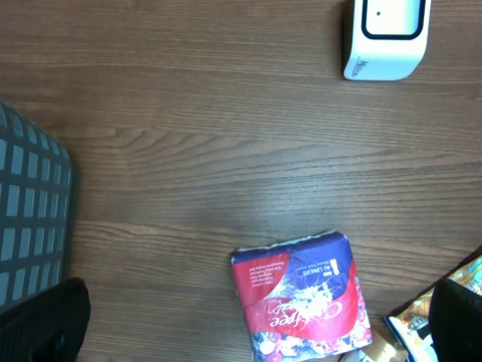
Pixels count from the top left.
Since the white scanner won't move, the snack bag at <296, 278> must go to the right in the image to meet it.
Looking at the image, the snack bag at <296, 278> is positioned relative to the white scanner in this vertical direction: down.
